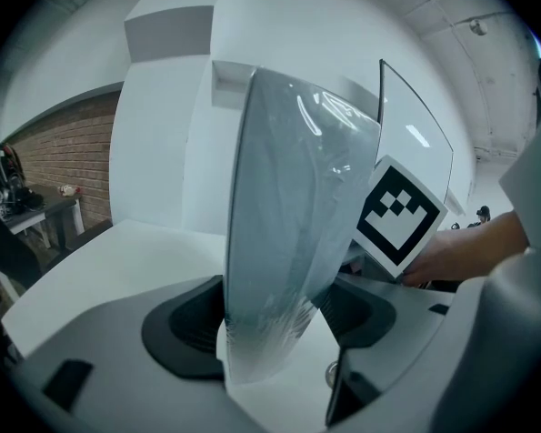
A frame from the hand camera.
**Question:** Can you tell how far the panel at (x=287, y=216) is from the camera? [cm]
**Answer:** roughly 4.9 cm

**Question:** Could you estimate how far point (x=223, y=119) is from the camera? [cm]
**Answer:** roughly 55.9 cm

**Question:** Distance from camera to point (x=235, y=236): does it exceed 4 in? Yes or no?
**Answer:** no

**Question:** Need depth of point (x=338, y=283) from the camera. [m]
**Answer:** roughly 0.064 m

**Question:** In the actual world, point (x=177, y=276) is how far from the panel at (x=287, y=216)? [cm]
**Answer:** roughly 40.1 cm

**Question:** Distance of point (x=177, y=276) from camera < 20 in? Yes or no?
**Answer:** yes

